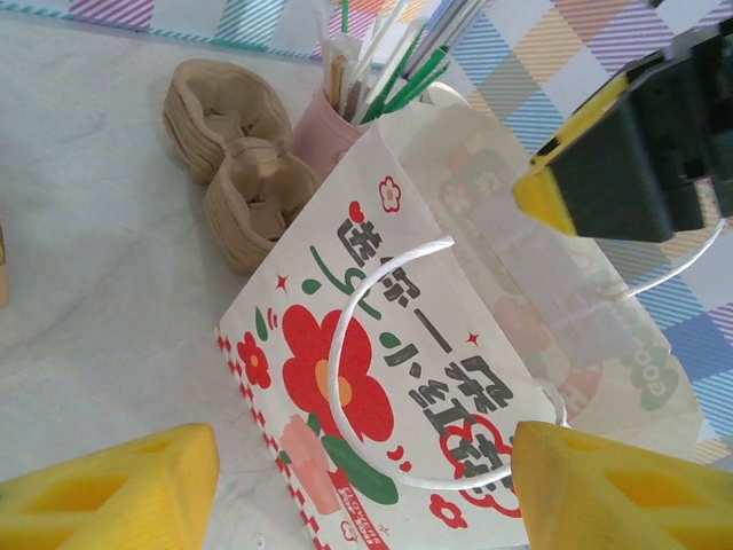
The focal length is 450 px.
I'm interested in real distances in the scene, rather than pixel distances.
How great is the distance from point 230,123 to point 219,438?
1.024 feet

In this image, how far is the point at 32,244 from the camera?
0.351 meters

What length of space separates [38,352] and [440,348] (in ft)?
0.947

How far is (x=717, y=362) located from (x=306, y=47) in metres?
0.794

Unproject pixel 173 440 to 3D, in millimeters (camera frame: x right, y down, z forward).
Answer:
(-34, 30, 81)

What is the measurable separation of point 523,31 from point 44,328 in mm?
812

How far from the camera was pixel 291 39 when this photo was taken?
2.260ft

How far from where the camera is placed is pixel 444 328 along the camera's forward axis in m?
0.207

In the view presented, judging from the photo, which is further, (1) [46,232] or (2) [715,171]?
(1) [46,232]

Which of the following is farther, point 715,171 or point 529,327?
point 529,327

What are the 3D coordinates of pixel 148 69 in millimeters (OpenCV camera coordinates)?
(-243, -237, 511)

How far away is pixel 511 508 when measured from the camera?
20.7 centimetres

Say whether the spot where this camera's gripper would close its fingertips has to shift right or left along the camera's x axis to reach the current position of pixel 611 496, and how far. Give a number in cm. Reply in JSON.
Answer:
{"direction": "right", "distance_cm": 3.4}

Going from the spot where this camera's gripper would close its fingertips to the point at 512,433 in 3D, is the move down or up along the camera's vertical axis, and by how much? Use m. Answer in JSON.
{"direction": "down", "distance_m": 0.033}

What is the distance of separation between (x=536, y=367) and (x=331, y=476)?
163mm

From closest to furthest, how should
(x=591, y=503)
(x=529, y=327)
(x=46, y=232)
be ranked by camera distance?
1. (x=591, y=503)
2. (x=529, y=327)
3. (x=46, y=232)

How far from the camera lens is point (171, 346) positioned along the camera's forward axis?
0.372 meters

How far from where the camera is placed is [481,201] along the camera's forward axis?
0.995ft

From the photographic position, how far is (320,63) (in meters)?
0.751

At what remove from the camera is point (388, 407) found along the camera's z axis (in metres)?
0.251

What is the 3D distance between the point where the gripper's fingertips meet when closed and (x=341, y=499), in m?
0.249

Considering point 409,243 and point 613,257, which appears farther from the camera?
point 613,257

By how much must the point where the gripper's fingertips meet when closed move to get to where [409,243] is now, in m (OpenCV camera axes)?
(0.022, -0.050, 0.116)

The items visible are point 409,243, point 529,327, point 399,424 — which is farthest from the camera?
point 529,327

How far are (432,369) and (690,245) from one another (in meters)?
0.633

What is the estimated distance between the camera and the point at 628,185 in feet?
0.576

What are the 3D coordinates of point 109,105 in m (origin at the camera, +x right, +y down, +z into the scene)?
(-0.256, -0.174, 0.455)
